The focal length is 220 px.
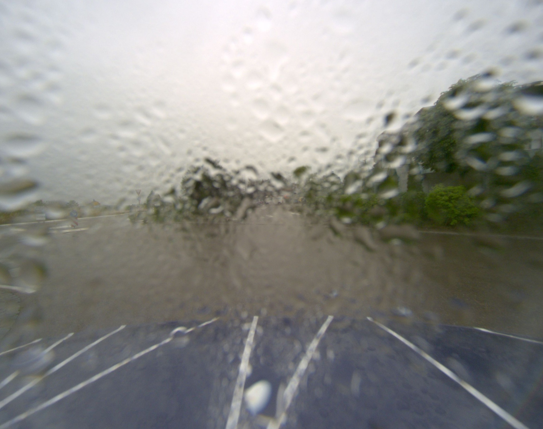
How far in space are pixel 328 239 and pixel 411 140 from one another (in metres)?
9.91

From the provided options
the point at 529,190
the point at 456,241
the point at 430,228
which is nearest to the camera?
the point at 529,190

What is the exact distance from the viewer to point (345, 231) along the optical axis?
11.3 metres

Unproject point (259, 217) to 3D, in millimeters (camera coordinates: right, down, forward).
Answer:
(-1242, 235, 21028)

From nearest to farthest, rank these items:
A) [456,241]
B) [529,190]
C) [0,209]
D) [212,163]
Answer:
[529,190], [456,241], [212,163], [0,209]

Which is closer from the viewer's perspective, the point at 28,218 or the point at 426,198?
the point at 426,198

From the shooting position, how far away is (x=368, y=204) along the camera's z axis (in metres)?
11.7

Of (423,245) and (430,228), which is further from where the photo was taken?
(423,245)

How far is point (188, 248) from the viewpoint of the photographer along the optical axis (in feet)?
27.9

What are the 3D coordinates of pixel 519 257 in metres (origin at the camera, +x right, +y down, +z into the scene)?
(8.63, 1.48, 8.45)

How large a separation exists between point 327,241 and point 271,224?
6.95 meters

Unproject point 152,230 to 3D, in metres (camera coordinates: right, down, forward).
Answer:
(-8.75, 1.16, 15.60)

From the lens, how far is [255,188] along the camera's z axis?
1973 inches

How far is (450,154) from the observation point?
12267mm

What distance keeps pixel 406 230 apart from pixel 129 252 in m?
12.0

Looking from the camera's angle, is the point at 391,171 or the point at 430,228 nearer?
the point at 430,228

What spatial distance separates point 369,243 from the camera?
11.7m

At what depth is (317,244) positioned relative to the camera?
8.27m

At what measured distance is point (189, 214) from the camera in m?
25.8

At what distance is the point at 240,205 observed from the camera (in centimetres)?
4301

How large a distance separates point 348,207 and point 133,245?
11.1m

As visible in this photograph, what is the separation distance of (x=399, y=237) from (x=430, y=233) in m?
1.22

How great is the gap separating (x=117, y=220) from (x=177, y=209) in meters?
7.85
